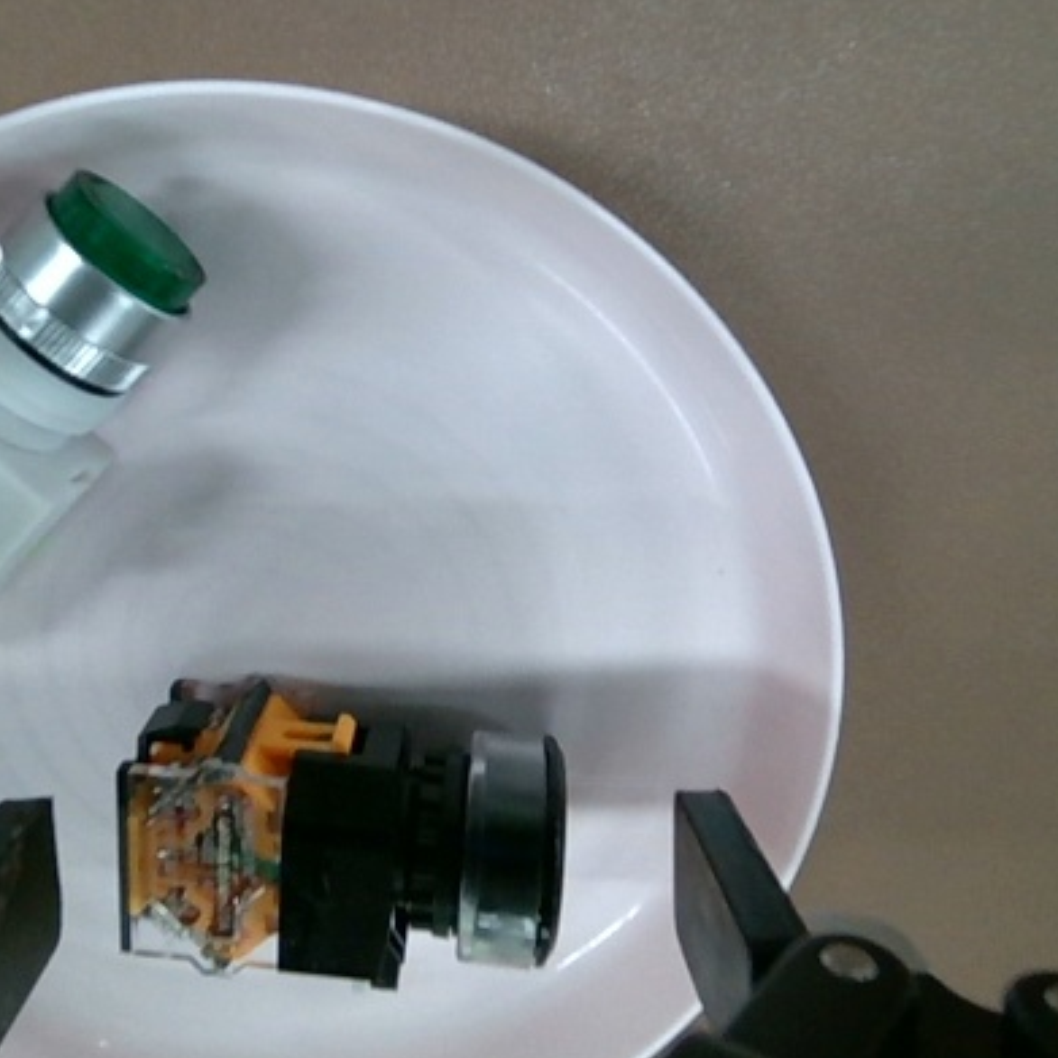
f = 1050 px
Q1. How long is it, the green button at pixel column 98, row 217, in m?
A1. I'd say 0.022 meters.

